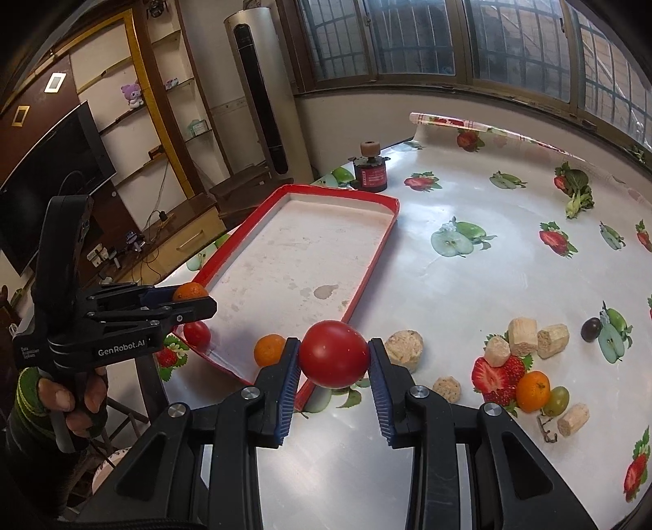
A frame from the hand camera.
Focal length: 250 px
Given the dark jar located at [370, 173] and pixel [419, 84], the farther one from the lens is pixel [419, 84].
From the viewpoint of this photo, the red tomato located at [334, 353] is 4.0 in away.
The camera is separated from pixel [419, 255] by 11.8 in.
